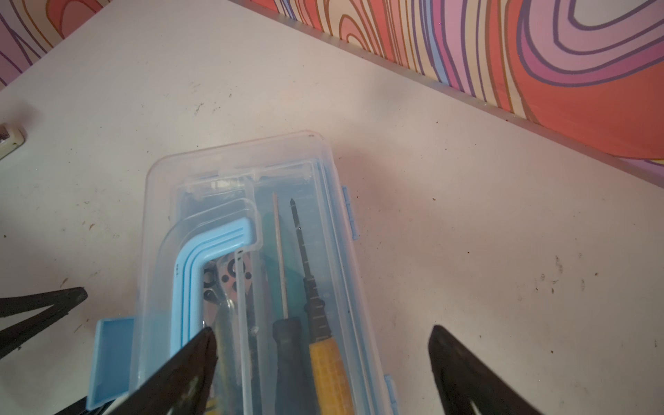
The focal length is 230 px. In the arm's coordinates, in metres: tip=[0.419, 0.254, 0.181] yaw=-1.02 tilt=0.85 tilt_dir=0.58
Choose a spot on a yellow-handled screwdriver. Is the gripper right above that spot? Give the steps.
Yellow-handled screwdriver: pixel (330, 381)
Where the gripper would land: (321, 319)
Gap right in the image ≈ 0.007 m
Gap up in the image ≈ -0.030 m
Image right, in the arm's axes = (cos(yaw), sin(yaw)) = (cos(-1.02), sin(-1.02)) = (0.523, -0.852)
Image up, in the arm's axes = (-sin(yaw), cos(yaw)) = (0.852, 0.523)
Move = gap right · image right + gap up · image up = 0.007 · (0.523, -0.852) + (-0.030) · (0.852, 0.523) = (-0.022, -0.022) m
Target = tip + move = (0.419, 0.254) + (-0.022, -0.022) = (0.397, 0.232) m
Distance to move = √((-0.022)² + (-0.022)²) = 0.031 m
Lined up (within 0.02 m)? 0.031 ≥ 0.02, so no
